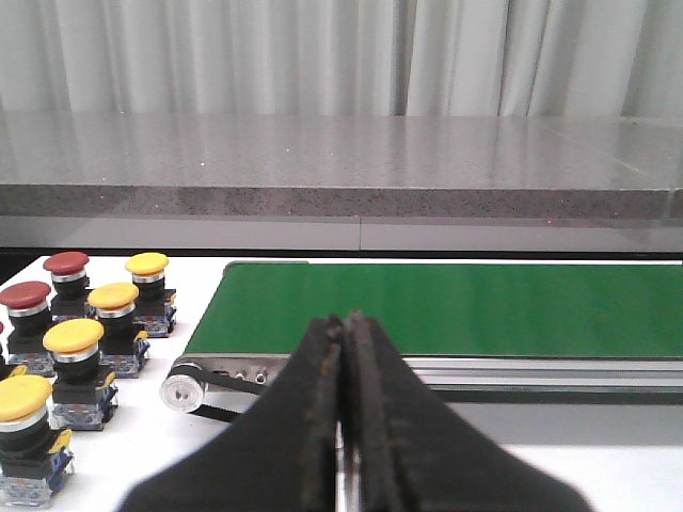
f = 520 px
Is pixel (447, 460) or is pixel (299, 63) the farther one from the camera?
pixel (299, 63)
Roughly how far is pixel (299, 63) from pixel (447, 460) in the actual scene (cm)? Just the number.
115.3
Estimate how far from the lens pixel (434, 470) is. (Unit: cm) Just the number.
6.2
